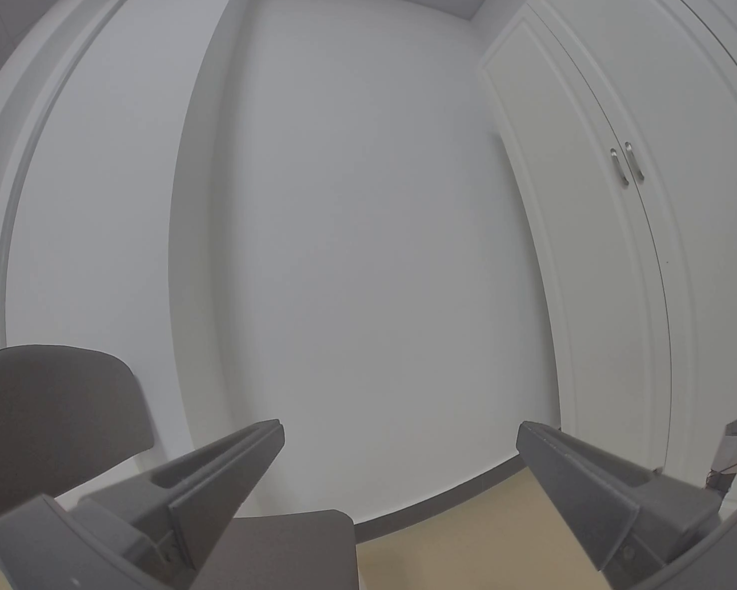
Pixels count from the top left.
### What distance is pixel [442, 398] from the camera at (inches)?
33.5 inches

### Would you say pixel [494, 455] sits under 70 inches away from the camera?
Yep

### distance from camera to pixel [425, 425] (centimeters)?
82.2 centimeters

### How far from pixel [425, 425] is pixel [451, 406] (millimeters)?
121 millimeters

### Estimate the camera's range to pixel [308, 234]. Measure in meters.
0.829 meters

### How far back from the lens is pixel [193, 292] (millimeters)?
591 millimeters

